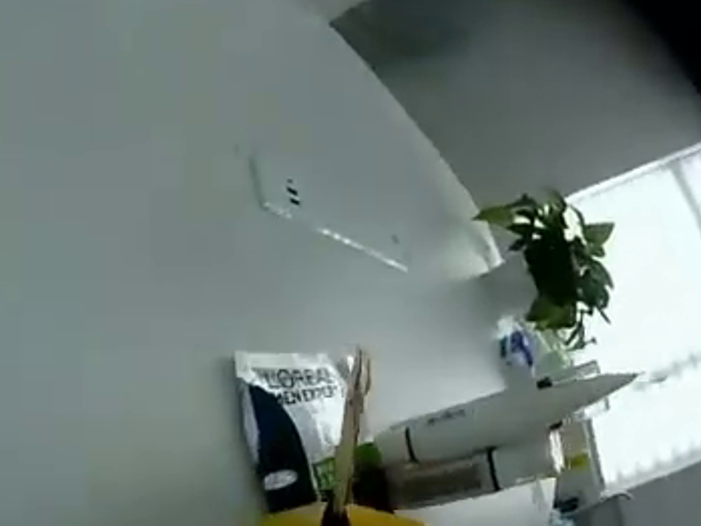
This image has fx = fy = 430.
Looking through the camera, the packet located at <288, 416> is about 0.21 meters away.
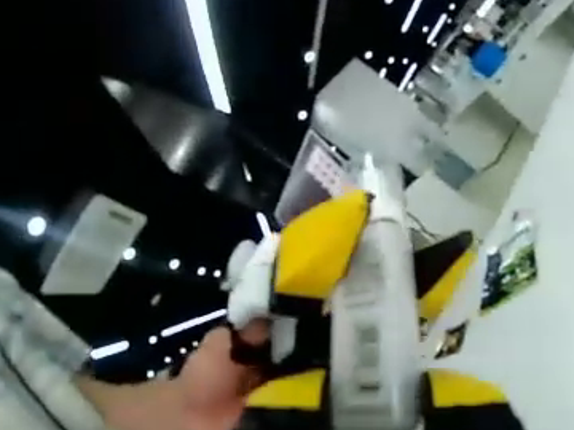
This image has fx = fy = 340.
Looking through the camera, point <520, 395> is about 0.23 meters away.
